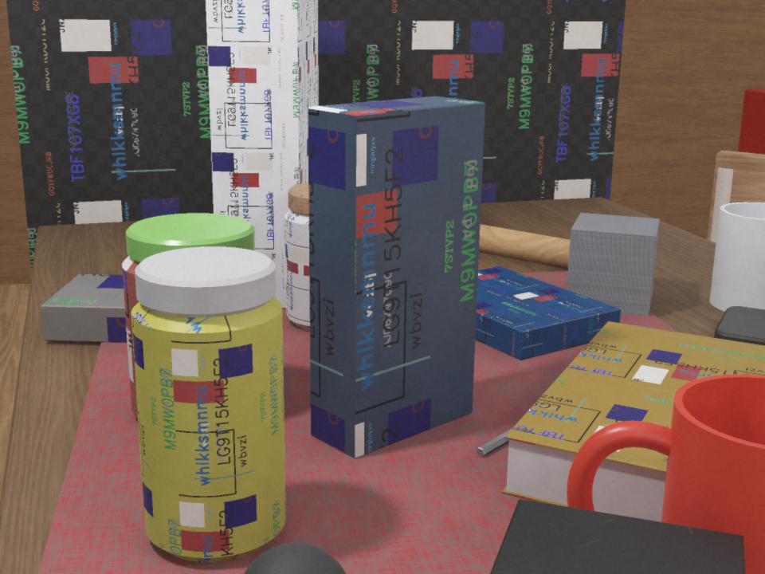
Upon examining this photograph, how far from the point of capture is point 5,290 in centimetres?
381.3

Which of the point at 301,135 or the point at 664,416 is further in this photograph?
the point at 301,135

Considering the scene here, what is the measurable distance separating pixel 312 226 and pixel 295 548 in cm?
19.6

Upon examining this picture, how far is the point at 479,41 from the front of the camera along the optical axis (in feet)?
3.62

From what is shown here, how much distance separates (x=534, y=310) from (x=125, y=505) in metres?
0.33

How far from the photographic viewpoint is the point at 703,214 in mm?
4367

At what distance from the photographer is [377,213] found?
0.49 meters

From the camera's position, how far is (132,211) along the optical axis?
3.428 feet

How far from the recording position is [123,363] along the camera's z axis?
645 mm

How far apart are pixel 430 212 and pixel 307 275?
196 millimetres

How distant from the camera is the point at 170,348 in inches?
15.40

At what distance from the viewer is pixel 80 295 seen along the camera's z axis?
70.0cm

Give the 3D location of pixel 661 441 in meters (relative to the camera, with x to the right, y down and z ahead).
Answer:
(0.104, 0.058, 0.370)

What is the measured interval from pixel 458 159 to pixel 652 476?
18.8 cm

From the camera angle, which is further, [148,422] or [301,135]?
[301,135]

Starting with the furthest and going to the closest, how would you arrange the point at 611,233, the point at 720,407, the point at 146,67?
1. the point at 146,67
2. the point at 611,233
3. the point at 720,407

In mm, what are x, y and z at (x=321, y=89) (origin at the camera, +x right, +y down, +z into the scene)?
(-66, -212, 1067)

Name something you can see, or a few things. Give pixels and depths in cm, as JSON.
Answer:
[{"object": "box", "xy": [393, 267], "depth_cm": 50.6}, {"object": "mug", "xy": [698, 459], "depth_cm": 34.9}]
